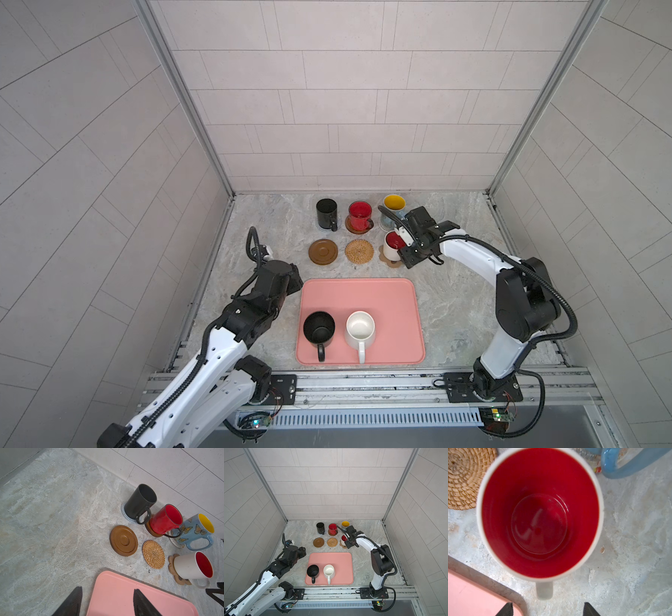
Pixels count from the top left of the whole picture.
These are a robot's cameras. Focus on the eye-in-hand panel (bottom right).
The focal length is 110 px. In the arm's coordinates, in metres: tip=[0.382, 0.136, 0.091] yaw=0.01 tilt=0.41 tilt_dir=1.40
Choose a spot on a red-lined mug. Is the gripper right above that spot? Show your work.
Red-lined mug: pixel (538, 510)
Where the gripper would land: (540, 579)
Gap right in the image ≈ -0.002 m
Gap up in the image ≈ 0.092 m
Image right, in the arm's axes = (cos(yaw), sin(yaw)) = (cos(0.01), sin(0.01)) = (1.000, 0.010)
Image up, in the arm's axes = (-sin(yaw), cos(yaw)) = (-0.010, 1.000)
Move = gap right × image right + gap up × image up = -0.002 × (1.000, 0.010) + 0.092 × (-0.010, 1.000) = (-0.003, 0.092) m
New position = tip + move = (0.382, 0.136) + (-0.003, 0.092) = (0.379, 0.228) m
Length of the move = √((-0.003)² + 0.092²) = 0.092 m
Lined up (within 0.02 m)? 0.092 ≥ 0.02, so no
